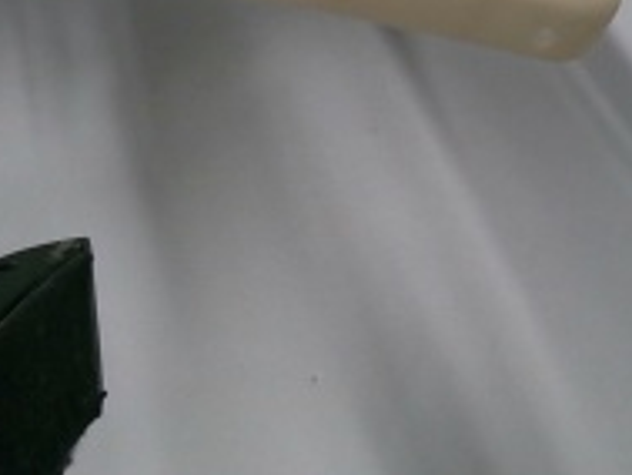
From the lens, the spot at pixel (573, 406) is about 162 millimeters away.
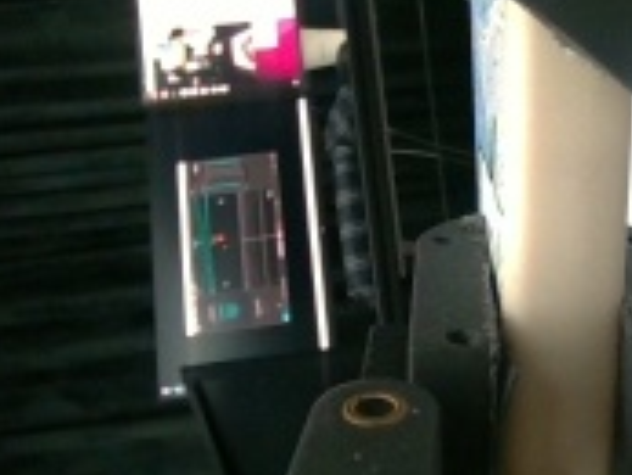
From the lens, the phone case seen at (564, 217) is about 77 millimeters away.
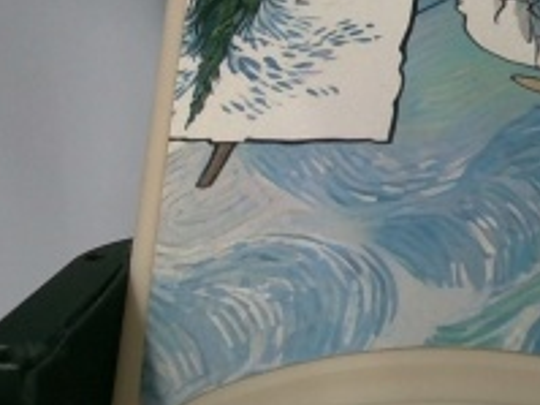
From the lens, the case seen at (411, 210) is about 69 millimeters away.
